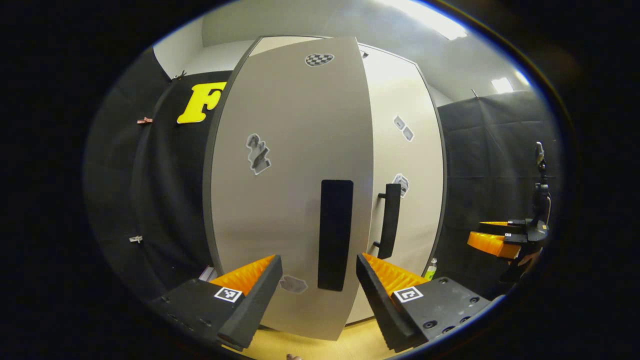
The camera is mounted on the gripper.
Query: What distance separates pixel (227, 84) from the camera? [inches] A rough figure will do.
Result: 9 inches.
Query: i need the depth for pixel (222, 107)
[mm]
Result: 230 millimetres.
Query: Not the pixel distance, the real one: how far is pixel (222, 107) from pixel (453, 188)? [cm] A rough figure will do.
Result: 137 centimetres.
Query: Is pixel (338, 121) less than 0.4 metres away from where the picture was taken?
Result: Yes.
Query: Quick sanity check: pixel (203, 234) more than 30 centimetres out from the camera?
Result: Yes.
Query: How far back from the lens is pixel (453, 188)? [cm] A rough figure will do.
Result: 88 centimetres.
